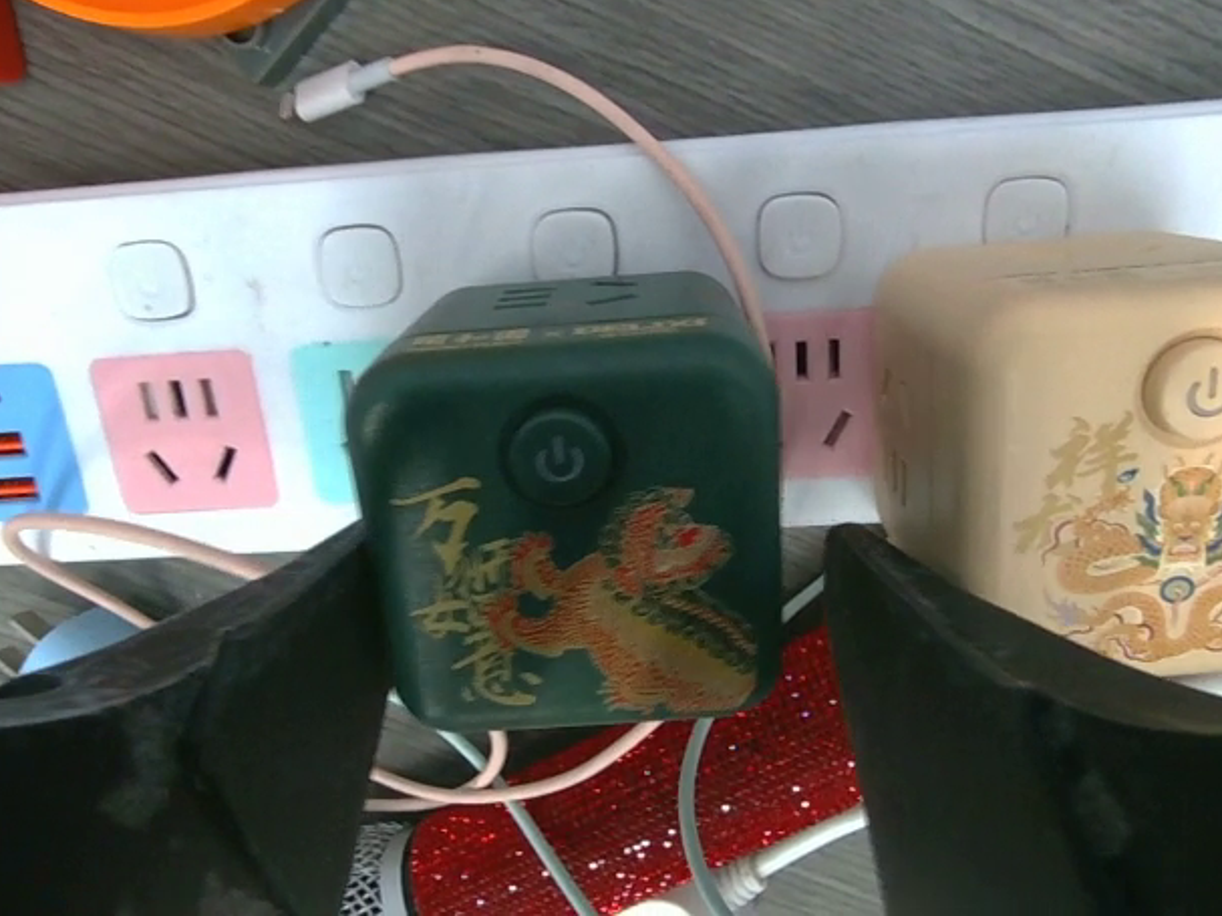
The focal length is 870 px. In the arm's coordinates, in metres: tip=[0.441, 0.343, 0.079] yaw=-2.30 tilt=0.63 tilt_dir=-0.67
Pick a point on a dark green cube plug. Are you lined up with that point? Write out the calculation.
Dark green cube plug: pixel (562, 417)
Going straight down, the gripper lands at: (616, 533)
Gap right in the picture ≈ -0.005 m
Gap up in the picture ≈ 0.029 m
Picture right, in the arm's axes = (cos(yaw), sin(yaw)) = (cos(-2.30), sin(-2.30)) = (-0.666, -0.746)
Picture up, in the arm's axes = (-sin(yaw), cos(yaw)) = (0.746, -0.666)
Move = gap right × picture right + gap up × picture up = -0.005 × (-0.666, -0.746) + 0.029 × (0.746, -0.666) = (0.025, -0.016) m
New position = tip + move = (0.441, 0.343) + (0.025, -0.016) = (0.466, 0.327) m
Distance to move = √(0.025² + (-0.016)²) = 0.030 m
Lined up (within 0.02 m)? 0.030 ≥ 0.02, so no
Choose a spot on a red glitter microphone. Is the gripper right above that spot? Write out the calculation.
Red glitter microphone: pixel (776, 786)
Going straight down, the gripper lands at: (616, 533)
Gap right in the picture ≈ 0.033 m
Gap up in the picture ≈ -0.070 m
Picture right, in the arm's axes = (cos(yaw), sin(yaw)) = (cos(-2.30), sin(-2.30)) = (-0.666, -0.746)
Picture up, in the arm's axes = (-sin(yaw), cos(yaw)) = (0.746, -0.666)
Move = gap right × picture right + gap up × picture up = 0.033 × (-0.666, -0.746) + (-0.070) × (0.746, -0.666) = (-0.074, 0.022) m
New position = tip + move = (0.441, 0.343) + (-0.074, 0.022) = (0.367, 0.365) m
Distance to move = √((-0.074)² + 0.022²) = 0.077 m
Lined up (within 0.02 m)? 0.077 ≥ 0.02, so no
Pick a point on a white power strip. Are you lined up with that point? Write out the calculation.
White power strip: pixel (236, 266)
Going straight down, the gripper lands at: (616, 533)
Gap right in the picture ≈ -0.076 m
Gap up in the picture ≈ 0.043 m
Picture right, in the arm's axes = (cos(yaw), sin(yaw)) = (cos(-2.30), sin(-2.30)) = (-0.666, -0.746)
Picture up, in the arm's axes = (-sin(yaw), cos(yaw)) = (0.746, -0.666)
Move = gap right × picture right + gap up × picture up = -0.076 × (-0.666, -0.746) + 0.043 × (0.746, -0.666) = (0.083, 0.028) m
New position = tip + move = (0.441, 0.343) + (0.083, 0.028) = (0.524, 0.371) m
Distance to move = √(0.083² + 0.028²) = 0.088 m
Lined up (within 0.02 m)? 0.088 ≥ 0.02, so no
